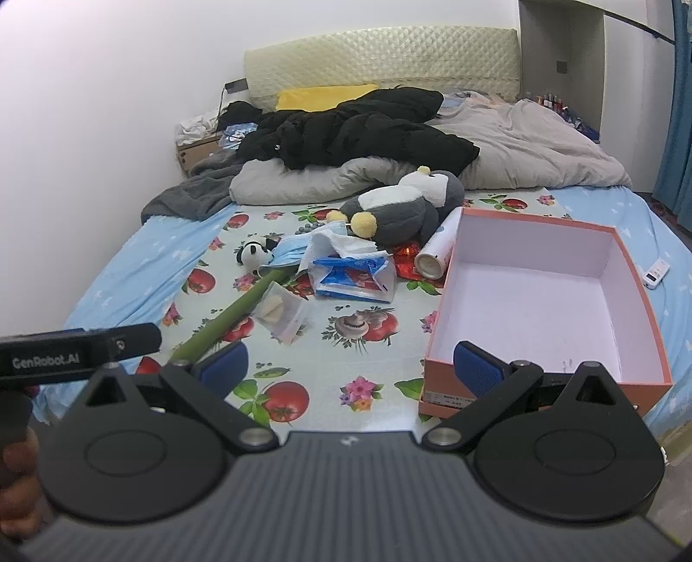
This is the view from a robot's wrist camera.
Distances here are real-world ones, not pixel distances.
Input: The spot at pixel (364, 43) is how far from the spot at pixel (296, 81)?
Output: 517 millimetres.
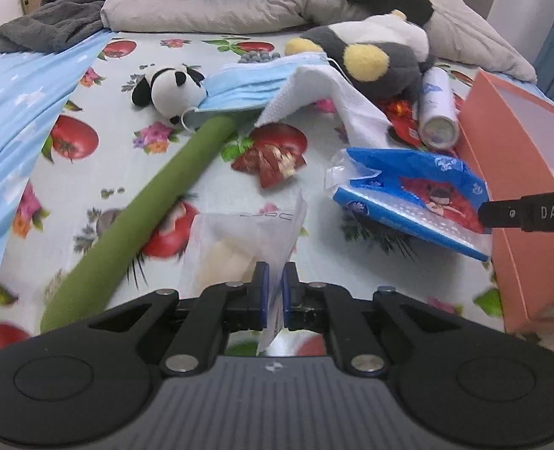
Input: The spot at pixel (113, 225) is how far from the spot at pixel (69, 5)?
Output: 729 millimetres.
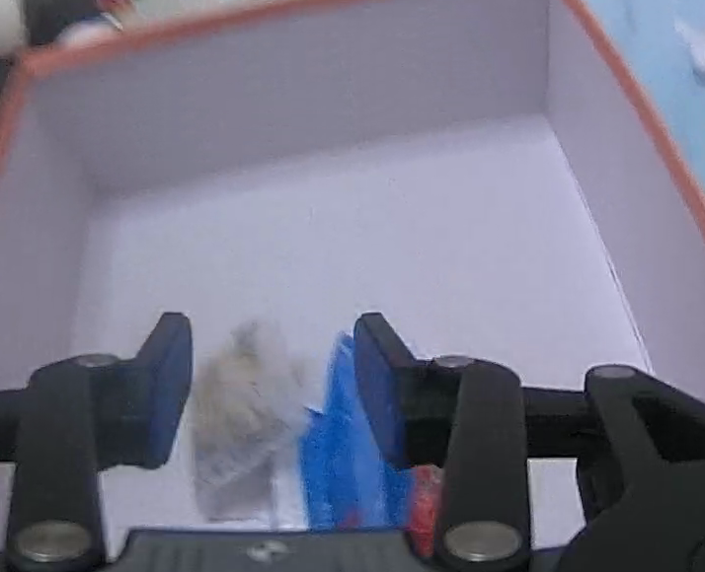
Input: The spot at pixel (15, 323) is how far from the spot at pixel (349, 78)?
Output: 232 millimetres.
